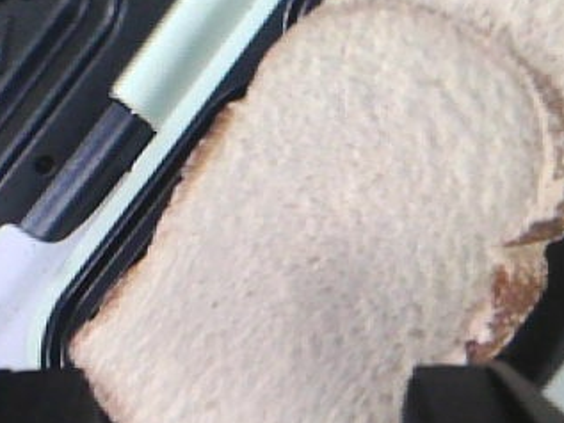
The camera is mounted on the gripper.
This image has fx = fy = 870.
Measured from the camera, is pixel column 399, row 336 farther than pixel column 177, row 374?
Answer:
no
Who's closer to the camera, pixel column 148, row 157 or pixel column 251, row 127?
Answer:
Going with pixel column 251, row 127.
how far away is pixel column 148, row 212 from the camera in this shot
Answer:
About 0.281 m from the camera.
distance from camera to pixel column 221, row 313?
Answer:
Pixel column 221, row 313 sits about 0.229 m away.
Compute the depth of pixel column 271, row 217 in camera coordinates.
Answer:
The depth is 0.228 m.
Straight-line distance, pixel column 148, row 157 to pixel column 177, row 374?
Answer:
Close to 0.084 m.
How much distance lies between pixel column 221, row 313 and pixel column 251, row 127, point to point?
Answer:
approx 0.051 m
